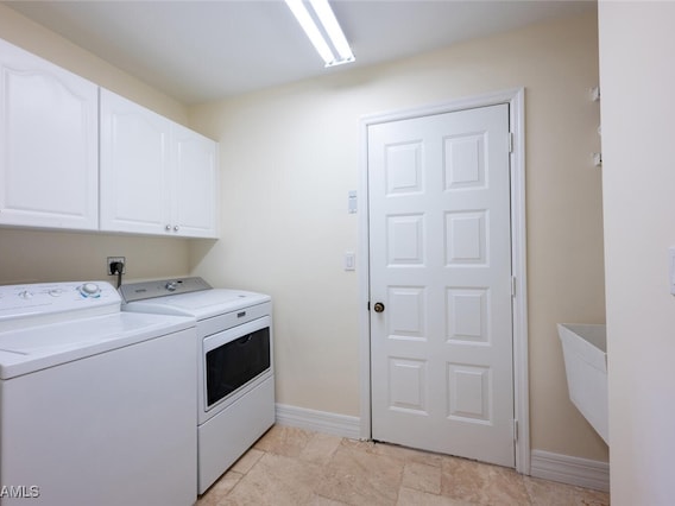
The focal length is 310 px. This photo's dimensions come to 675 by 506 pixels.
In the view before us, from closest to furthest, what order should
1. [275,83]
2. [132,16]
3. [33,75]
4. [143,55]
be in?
[33,75]
[132,16]
[143,55]
[275,83]

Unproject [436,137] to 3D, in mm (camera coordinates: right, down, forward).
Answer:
(610, -711, 1874)

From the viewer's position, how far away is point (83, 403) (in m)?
1.06

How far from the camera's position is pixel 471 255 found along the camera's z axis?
5.95 ft

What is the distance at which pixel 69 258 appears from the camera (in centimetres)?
177

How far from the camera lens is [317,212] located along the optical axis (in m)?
2.16

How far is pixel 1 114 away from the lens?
1.25 m

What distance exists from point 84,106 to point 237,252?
1231mm

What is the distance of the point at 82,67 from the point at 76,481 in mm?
2144

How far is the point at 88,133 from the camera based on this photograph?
1551 mm

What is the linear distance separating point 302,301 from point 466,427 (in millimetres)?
1296

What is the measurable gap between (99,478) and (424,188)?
202cm

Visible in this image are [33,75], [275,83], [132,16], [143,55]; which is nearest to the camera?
[33,75]

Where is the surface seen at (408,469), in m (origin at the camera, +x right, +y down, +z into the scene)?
(0.41, 1.25, 1.75)

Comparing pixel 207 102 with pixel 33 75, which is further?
pixel 207 102

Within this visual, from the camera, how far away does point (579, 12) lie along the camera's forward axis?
161cm

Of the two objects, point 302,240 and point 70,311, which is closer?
point 70,311

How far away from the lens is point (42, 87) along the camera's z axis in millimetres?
1378

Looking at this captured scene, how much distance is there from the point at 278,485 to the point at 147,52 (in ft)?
8.68

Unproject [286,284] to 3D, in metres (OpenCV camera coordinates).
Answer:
(-0.37, 0.23, 2.25)

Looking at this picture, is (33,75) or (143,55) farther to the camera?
(143,55)

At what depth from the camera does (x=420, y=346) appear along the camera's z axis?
75.6 inches

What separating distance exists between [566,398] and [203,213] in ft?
8.45
